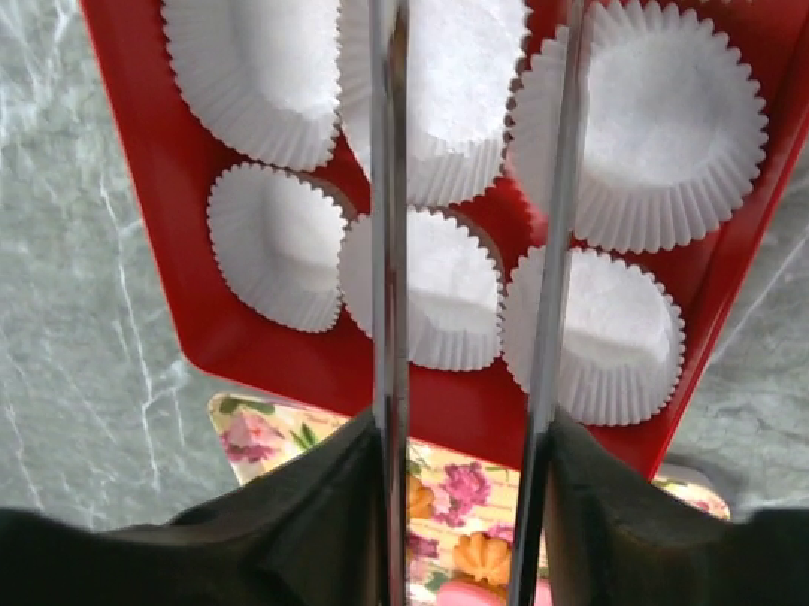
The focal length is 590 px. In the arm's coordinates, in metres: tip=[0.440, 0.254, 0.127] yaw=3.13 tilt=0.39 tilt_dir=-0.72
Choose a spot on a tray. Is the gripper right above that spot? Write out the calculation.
Tray: pixel (793, 33)
Going straight down, the gripper lands at: (544, 258)
Gap right in the picture ≈ 0.065 m
Gap up in the picture ≈ 0.075 m
Picture right, in the arm's axes = (cos(yaw), sin(yaw)) = (cos(3.13), sin(3.13)) = (-1.000, 0.012)
Picture up, in the arm's axes = (-sin(yaw), cos(yaw)) = (-0.012, -1.000)
Move = gap right × picture right + gap up × picture up = 0.065 × (-1.000, 0.012) + 0.075 × (-0.012, -1.000) = (-0.066, -0.074) m
Goal = tip + move = (0.440, 0.254) + (-0.066, -0.074) = (0.374, 0.180) m
Length of the move = √((-0.066)² + (-0.074)²) = 0.099 m
Lined up (within 0.02 m)? 0.099 ≥ 0.02, so no
